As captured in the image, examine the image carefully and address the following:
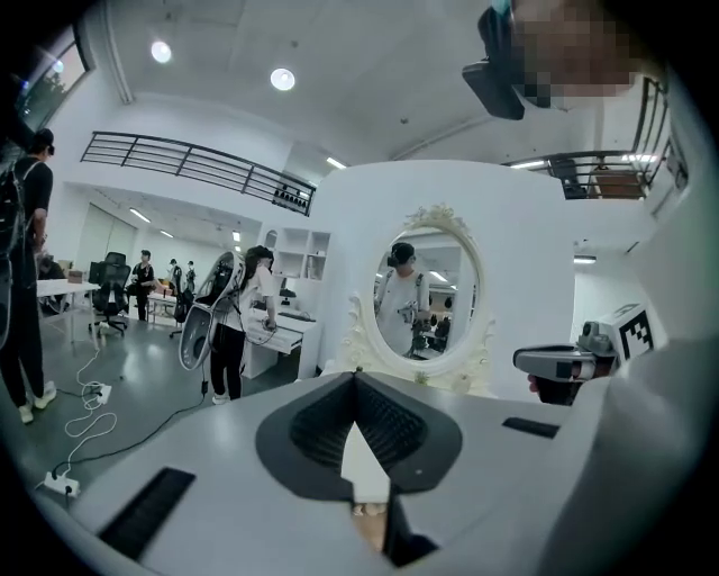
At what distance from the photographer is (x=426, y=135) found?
395.5 cm

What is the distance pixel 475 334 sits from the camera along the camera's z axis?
0.616 meters

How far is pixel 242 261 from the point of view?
107.6 cm

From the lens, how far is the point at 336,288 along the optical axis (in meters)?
2.021

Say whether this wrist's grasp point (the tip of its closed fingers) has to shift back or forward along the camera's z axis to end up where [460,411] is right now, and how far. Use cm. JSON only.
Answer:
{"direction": "back", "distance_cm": 5.8}

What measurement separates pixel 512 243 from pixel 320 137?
517.5 cm

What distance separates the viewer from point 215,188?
254.5 cm

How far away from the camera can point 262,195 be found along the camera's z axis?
130.04 inches

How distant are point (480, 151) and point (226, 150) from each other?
6.506m

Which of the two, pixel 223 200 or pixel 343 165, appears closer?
pixel 223 200

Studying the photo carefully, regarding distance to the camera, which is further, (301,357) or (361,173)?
(361,173)

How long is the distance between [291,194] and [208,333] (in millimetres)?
3863

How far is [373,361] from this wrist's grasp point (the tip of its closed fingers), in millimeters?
584

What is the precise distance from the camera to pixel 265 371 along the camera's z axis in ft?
6.482

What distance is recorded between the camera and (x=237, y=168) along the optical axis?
2738mm

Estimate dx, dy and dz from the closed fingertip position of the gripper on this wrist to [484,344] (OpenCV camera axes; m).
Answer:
(0.530, 0.190, 0.494)

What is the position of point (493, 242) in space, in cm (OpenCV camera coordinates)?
(81.2, -27.0, 84.2)

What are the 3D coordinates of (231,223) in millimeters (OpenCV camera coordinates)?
(-2893, -1480, 3264)

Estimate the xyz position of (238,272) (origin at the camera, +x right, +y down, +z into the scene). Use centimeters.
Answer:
(-81.7, -10.1, 103.0)

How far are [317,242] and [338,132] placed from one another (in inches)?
153.96

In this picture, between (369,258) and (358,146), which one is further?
(358,146)

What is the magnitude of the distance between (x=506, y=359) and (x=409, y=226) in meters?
0.813

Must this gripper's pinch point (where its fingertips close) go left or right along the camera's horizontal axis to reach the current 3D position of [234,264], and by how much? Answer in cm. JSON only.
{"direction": "left", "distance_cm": 84.5}

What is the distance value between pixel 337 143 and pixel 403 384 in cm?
571.4

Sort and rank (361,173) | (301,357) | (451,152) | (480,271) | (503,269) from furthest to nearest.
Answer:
(451,152) → (361,173) → (301,357) → (503,269) → (480,271)

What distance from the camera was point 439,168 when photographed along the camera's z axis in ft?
4.137

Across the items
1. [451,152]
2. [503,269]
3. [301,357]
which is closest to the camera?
[503,269]
